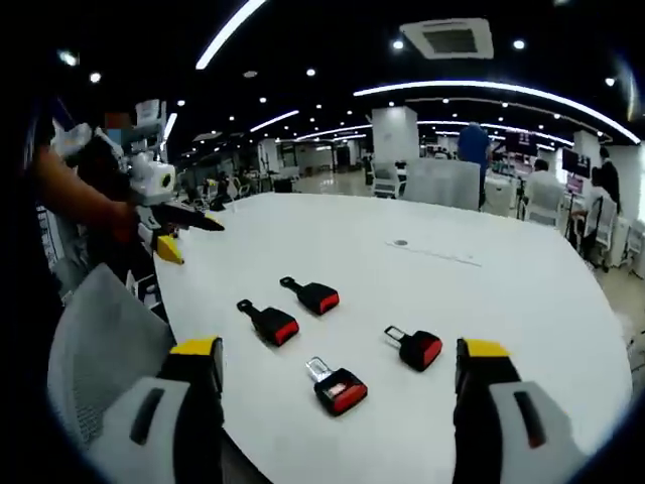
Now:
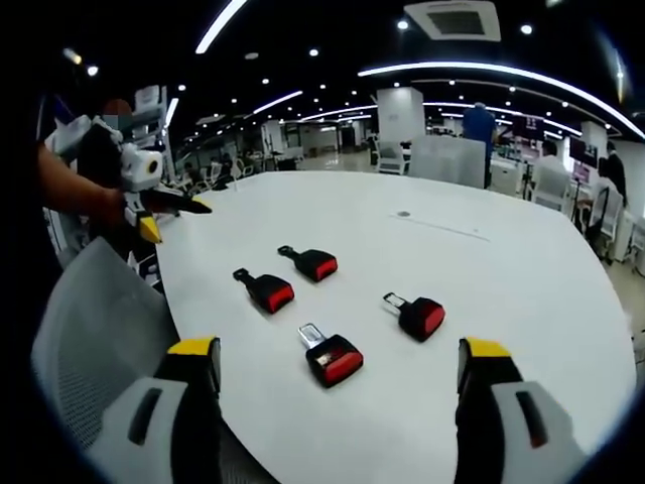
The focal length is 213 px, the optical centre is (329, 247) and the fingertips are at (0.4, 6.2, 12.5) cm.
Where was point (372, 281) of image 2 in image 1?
[373, 313]
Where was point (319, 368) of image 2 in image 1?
[327, 400]
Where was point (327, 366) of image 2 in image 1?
[335, 398]
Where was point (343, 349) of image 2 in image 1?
[348, 382]
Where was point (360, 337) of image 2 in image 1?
[363, 369]
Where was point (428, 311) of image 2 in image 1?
[427, 343]
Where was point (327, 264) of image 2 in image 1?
[329, 298]
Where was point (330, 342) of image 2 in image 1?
[336, 375]
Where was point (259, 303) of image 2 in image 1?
[265, 335]
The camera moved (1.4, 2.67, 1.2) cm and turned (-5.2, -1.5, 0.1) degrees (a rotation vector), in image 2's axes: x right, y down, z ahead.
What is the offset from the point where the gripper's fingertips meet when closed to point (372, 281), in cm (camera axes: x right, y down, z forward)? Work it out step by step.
In image 1: (373, 313)
Lens distortion: too large to triangulate
Estimated depth ≈ 34.1 cm
Right of the camera ≈ 7.0 cm
Down from the camera ≈ 5.6 cm
From the fingertips = (right, down, depth) − fingertips = (7.0, 5.6, 34.1) − (0.4, 6.2, 12.5) = (6.6, -0.6, 21.6) cm
If I closed now, would that point be between the fingertips? no
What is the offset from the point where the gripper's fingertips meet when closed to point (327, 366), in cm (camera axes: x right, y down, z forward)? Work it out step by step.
In image 1: (335, 398)
Lens distortion: too large to triangulate
Estimated depth ≈ 18.6 cm
Right of the camera ≈ -0.2 cm
Down from the camera ≈ 11.7 cm
From the fingertips = (right, down, depth) − fingertips = (-0.2, 11.7, 18.6) − (0.4, 6.2, 12.5) = (-0.6, 5.5, 6.1) cm
If I closed now, would that point be between the fingertips? no
